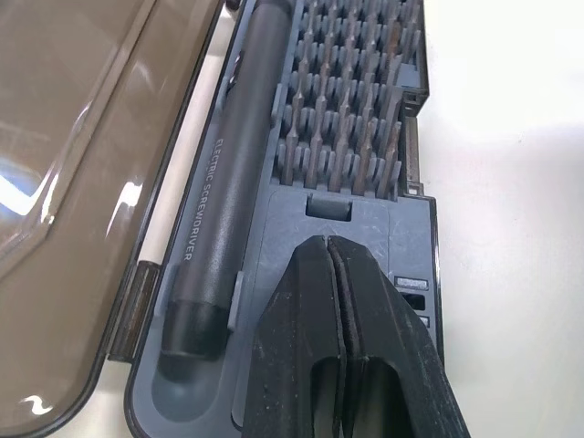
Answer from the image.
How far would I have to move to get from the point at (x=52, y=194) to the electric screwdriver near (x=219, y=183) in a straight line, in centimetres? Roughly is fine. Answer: 6 centimetres
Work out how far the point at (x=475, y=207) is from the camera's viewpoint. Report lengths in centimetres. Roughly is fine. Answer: 13 centimetres
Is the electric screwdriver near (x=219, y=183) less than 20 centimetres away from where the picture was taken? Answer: yes
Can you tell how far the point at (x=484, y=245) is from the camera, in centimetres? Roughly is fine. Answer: 12 centimetres
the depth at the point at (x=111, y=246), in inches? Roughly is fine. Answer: 4 inches
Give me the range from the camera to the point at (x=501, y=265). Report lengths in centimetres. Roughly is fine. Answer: 12 centimetres
